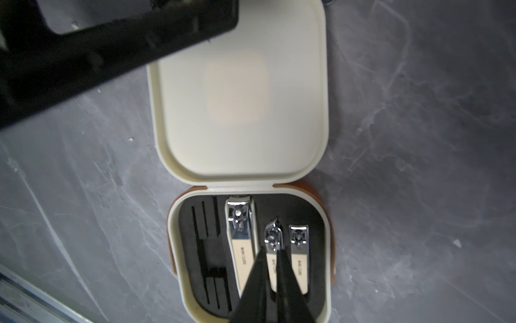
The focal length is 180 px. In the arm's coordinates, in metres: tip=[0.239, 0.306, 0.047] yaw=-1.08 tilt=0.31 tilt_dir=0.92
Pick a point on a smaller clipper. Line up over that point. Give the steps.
Smaller clipper: at (298, 252)
Going straight down, the gripper lands at: (268, 237)
Offset right in the picture ≈ 0.019 m
Offset up in the picture ≈ -0.008 m
Picture right, in the arm's axes = (cos(yaw), sin(yaw)) = (cos(-1.08), sin(-1.08)) = (0.471, -0.882)
Picture up, in the arm's axes = (-sin(yaw), cos(yaw)) = (0.882, 0.471)
Move = offset right · picture right + offset up · picture up = 0.019 · (0.471, -0.882) + (-0.008) · (0.882, 0.471) = (0.002, -0.021) m
Target = tip + move = (0.239, 0.306) + (0.002, -0.021) = (0.241, 0.285) m
Length of the move = √(0.002² + (-0.021)²) = 0.021 m
Lined up already (within 0.02 m)? 0.021 ≥ 0.02, so no
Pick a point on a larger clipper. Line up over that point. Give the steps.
Larger clipper: at (241, 240)
Going straight down, the gripper lands at: (268, 237)
Offset right in the picture ≈ -0.018 m
Offset up in the picture ≈ -0.004 m
Picture right, in the arm's axes = (cos(yaw), sin(yaw)) = (cos(-1.08), sin(-1.08)) = (0.471, -0.882)
Picture up, in the arm's axes = (-sin(yaw), cos(yaw)) = (0.882, 0.471)
Move = offset right · picture right + offset up · picture up = -0.018 · (0.471, -0.882) + (-0.004) · (0.882, 0.471) = (-0.012, 0.014) m
Target = tip + move = (0.239, 0.306) + (-0.012, 0.014) = (0.227, 0.320) m
Length of the move = √((-0.012)² + 0.014²) = 0.018 m
Lined up already (within 0.02 m)? 0.018 < 0.02, so yes
